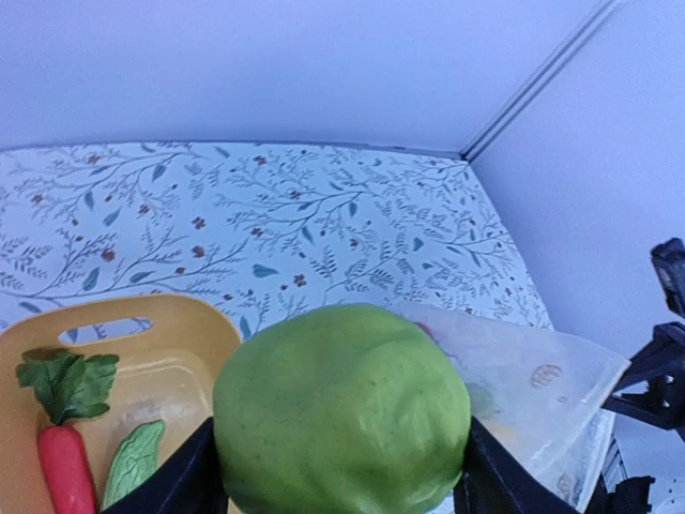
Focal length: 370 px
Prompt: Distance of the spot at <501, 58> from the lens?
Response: About 56.2 centimeters

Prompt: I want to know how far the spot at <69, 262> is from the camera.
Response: About 32.1 centimeters

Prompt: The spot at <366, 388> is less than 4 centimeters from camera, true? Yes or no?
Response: No

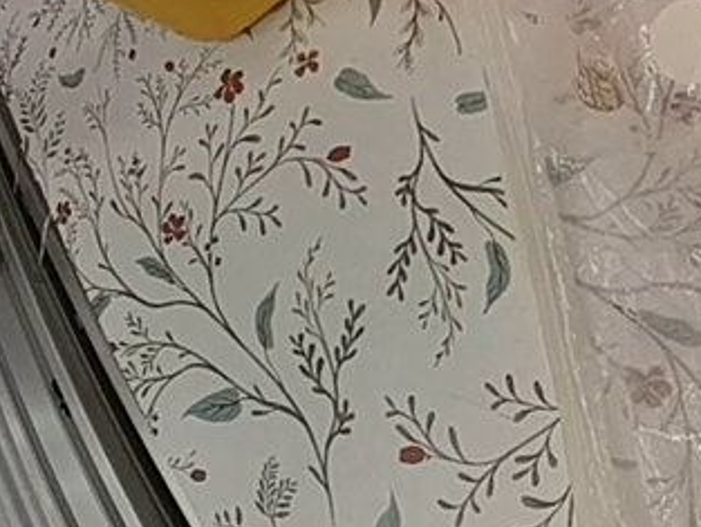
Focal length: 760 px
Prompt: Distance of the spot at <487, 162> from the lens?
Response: About 29.6 centimeters

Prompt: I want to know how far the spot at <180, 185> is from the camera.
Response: About 37.6 centimeters

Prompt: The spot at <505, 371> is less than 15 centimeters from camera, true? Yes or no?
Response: No

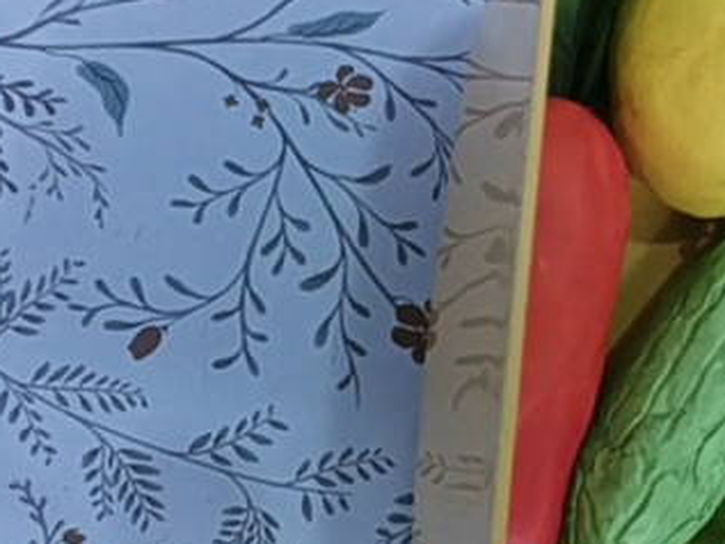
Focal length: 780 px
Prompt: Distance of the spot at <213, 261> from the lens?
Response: About 22.1 centimeters

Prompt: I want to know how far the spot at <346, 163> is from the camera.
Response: About 22.7 centimeters

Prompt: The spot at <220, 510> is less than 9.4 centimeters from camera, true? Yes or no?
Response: No

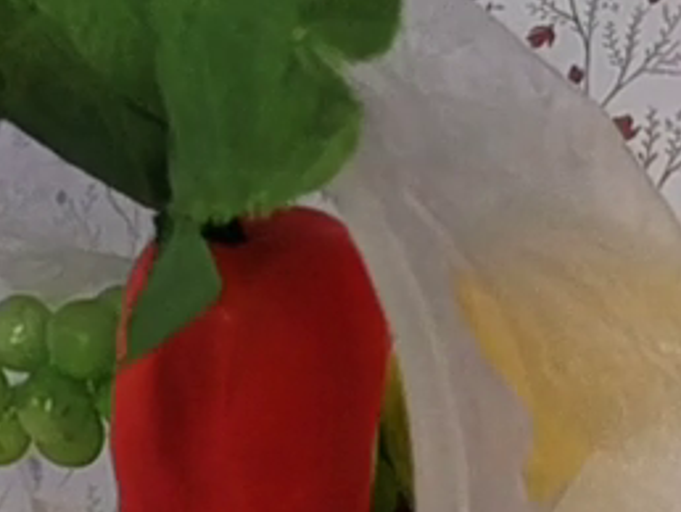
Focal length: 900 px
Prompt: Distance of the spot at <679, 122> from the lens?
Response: About 30.9 centimeters

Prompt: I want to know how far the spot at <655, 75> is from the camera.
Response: About 32.1 centimeters

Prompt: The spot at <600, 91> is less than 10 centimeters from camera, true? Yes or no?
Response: No

